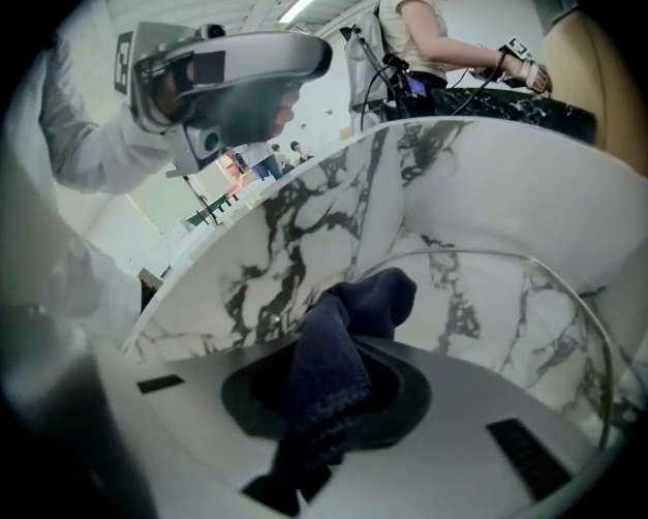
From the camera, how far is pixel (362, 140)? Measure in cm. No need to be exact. Along the camera's viewing axis, pixel (362, 140) is 11cm out.
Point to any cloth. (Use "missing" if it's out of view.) (338, 355)
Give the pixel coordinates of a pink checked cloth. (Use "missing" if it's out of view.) missing
